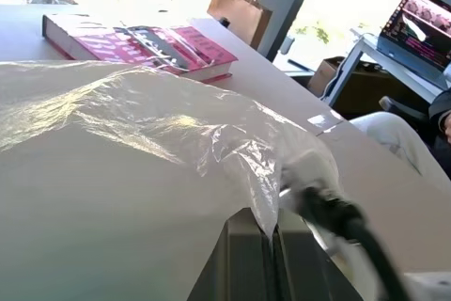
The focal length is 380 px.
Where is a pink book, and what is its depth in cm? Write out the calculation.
Location: (180, 51)
Edges: (42, 27), (233, 61)
Size in pixels = √((233 - 42)² + (61 - 27)²) = 194 px
Actual size ≈ 27.0 cm
Depth = focal length × actual size / size in pixels = 380 × 27.0 / 194 = 52.9 cm
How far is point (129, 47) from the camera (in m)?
0.48
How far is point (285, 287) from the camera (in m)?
0.07
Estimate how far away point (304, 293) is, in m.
0.06
